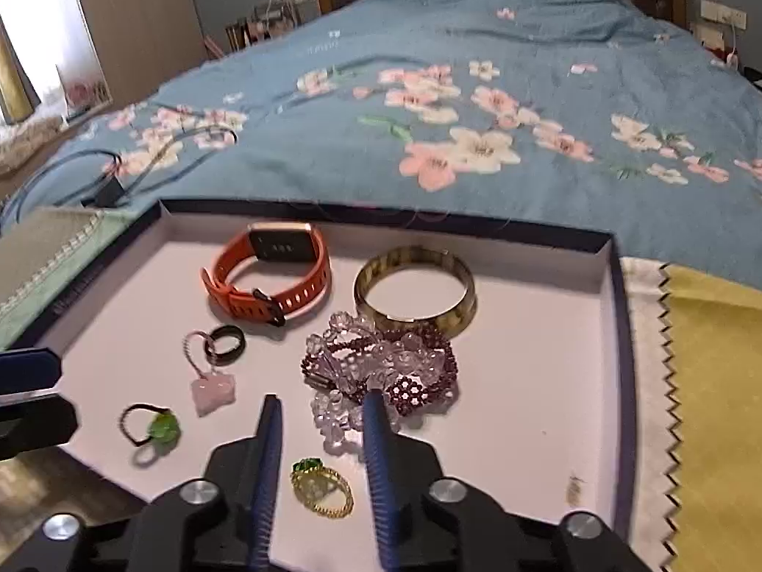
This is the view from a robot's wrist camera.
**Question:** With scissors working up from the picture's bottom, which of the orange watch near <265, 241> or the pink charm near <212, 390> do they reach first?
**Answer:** the pink charm

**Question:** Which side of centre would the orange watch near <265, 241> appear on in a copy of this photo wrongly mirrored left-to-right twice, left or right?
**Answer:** left

